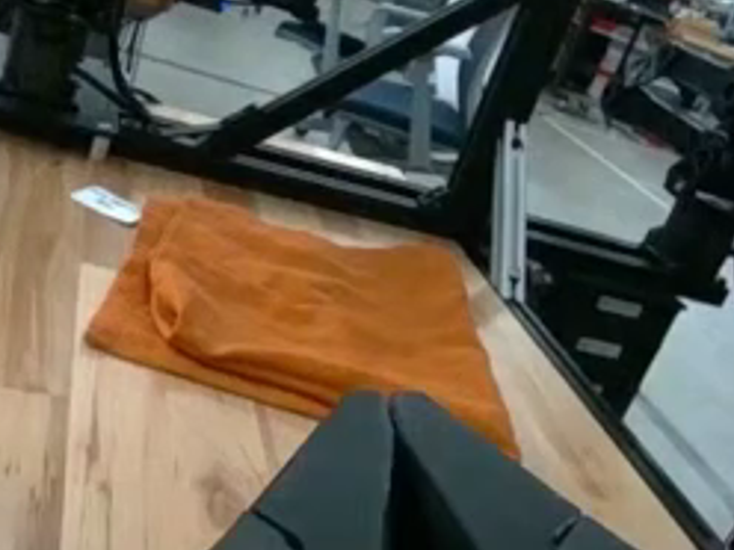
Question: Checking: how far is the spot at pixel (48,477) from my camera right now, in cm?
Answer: Close to 36.2 cm.

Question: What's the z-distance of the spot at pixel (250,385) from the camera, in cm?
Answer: 47.9 cm, roughly.

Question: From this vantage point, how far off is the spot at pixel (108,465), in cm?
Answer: About 38.2 cm.

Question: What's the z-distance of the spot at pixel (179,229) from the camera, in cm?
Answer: 61.0 cm or so.

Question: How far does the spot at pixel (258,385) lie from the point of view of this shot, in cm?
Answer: I'd say 48.1 cm.

